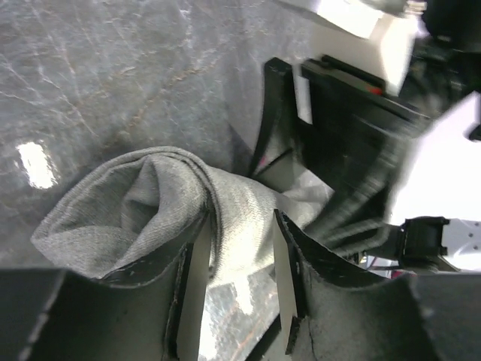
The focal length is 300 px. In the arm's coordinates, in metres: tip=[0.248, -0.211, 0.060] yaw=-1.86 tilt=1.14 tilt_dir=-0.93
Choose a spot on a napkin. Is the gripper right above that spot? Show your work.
Napkin: at (150, 203)
Where the gripper would land: (232, 217)
Gap right in the image ≈ -0.027 m
Gap up in the image ≈ 0.008 m
Image right, in the arm's axes = (cos(yaw), sin(yaw)) = (cos(-1.86), sin(-1.86)) = (-0.285, -0.958)
Image up, in the arm's axes = (-sin(yaw), cos(yaw)) = (0.958, -0.285)
Move = gap right × image right + gap up × image up = -0.027 × (-0.285, -0.958) + 0.008 × (0.958, -0.285) = (0.015, 0.024) m
New position = tip + move = (0.248, -0.211) + (0.015, 0.024) = (0.263, -0.187) m
Distance to move = √(0.015² + 0.024²) = 0.028 m
Lined up (within 0.02 m)? 0.028 ≥ 0.02, so no
